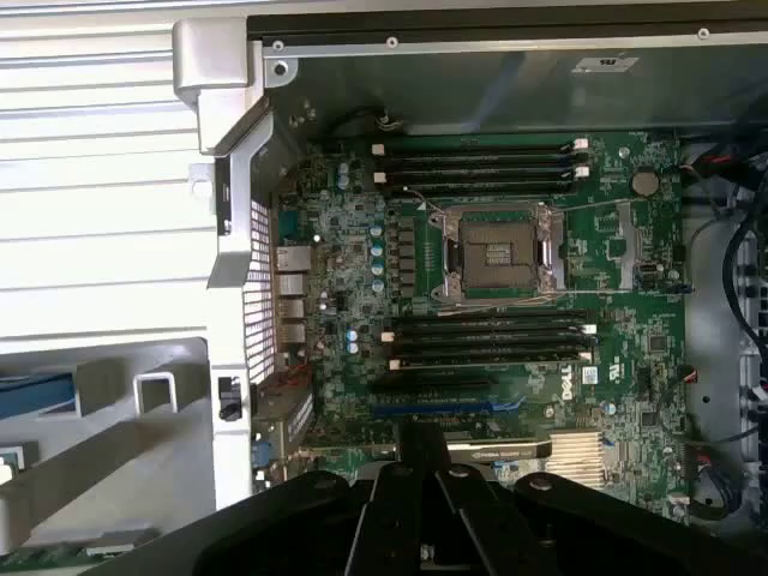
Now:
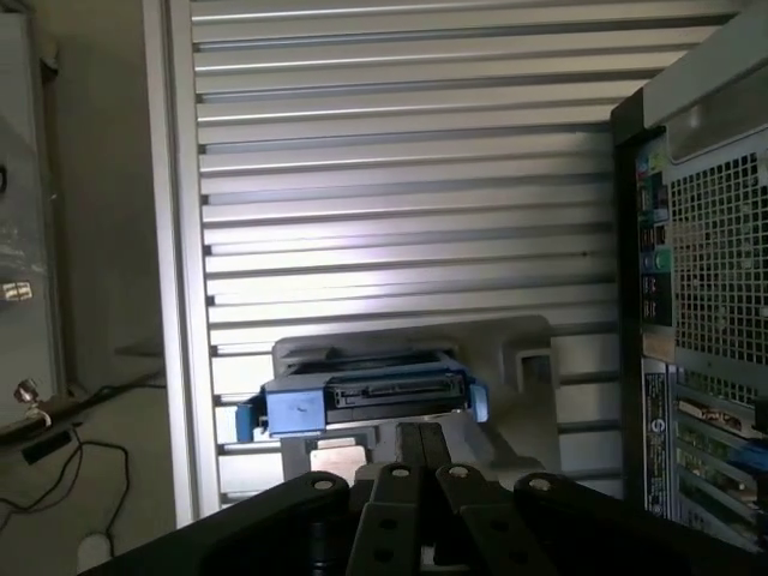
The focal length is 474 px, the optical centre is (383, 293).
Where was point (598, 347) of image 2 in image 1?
hidden
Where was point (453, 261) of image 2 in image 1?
[113, 283]
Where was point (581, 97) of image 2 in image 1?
hidden
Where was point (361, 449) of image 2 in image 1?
[9, 468]
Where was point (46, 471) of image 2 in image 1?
out of view
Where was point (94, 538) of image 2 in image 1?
out of view
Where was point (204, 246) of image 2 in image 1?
out of view
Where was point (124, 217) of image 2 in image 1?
hidden
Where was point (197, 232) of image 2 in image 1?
out of view
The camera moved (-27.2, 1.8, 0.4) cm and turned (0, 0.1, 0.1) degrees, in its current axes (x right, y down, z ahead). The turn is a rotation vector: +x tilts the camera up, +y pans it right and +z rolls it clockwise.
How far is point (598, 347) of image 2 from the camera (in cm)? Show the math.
In image 1: hidden, so can't triangulate
Estimated depth: about 37.6 cm
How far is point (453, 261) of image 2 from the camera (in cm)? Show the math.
In image 1: (113, 283)
Lens distortion: small
Without the rotation = (113, 283) rotated by (0, -0.1, -0.1) degrees = (112, 283)
Parallax in x = 112 - 453 = -341 px
Pixels from centre = 112 - 383 = -271 px
Depth = (focal length * move right - pixels from centre * move ahead) / parallax = (474 * (-27.2) - (-271) * 0.4) / (-341) = (-12892.8 - (-108.4)) / (-341) = -12784.4 / (-341) = 37.5 cm
